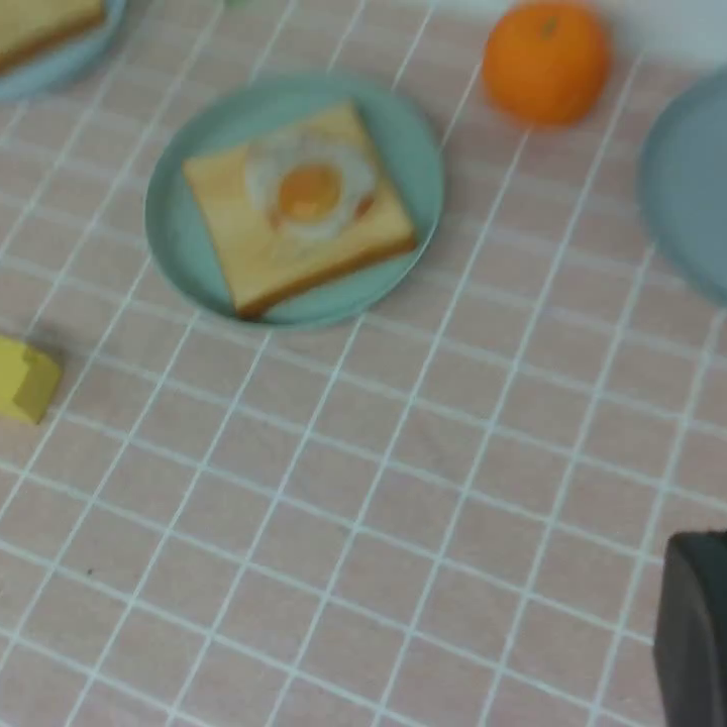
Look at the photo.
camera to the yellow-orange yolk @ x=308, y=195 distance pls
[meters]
Approximately 0.56 meters.
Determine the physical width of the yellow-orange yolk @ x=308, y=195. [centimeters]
Approximately 4 centimeters.
